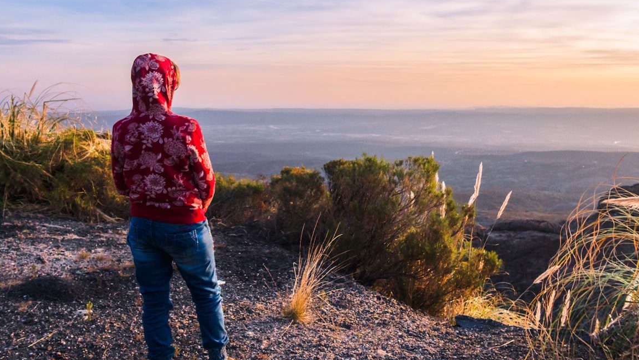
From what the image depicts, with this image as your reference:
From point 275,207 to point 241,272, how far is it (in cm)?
200

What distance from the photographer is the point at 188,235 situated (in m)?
2.72

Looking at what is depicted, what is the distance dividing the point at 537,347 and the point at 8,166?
252 inches

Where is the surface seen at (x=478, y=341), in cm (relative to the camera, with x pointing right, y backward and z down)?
(128, -414, 131)

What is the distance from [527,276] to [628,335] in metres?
7.81

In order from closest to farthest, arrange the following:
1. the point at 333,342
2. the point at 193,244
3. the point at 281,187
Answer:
the point at 193,244 < the point at 333,342 < the point at 281,187

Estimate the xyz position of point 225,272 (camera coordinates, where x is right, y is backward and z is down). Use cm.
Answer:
(-98, -525, 96)

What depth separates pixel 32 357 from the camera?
327cm

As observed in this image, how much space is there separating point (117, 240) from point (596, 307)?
193 inches

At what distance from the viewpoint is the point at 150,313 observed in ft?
9.36

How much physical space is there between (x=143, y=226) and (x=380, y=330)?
238 cm

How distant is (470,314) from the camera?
5.97 meters

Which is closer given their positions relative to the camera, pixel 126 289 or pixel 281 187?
pixel 126 289

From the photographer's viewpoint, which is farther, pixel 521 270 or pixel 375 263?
pixel 521 270

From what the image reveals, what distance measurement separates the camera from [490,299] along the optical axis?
761 cm

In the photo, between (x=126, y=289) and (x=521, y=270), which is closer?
(x=126, y=289)

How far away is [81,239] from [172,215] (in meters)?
3.67

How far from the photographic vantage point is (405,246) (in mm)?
5884

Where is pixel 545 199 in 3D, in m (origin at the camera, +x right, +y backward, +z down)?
(19.37, -44.44, 1.69)

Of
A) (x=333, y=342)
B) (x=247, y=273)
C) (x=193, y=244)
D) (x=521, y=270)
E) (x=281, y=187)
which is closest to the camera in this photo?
(x=193, y=244)

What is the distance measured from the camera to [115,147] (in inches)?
110

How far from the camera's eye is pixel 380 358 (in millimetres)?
3708

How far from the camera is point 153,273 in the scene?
2807 mm
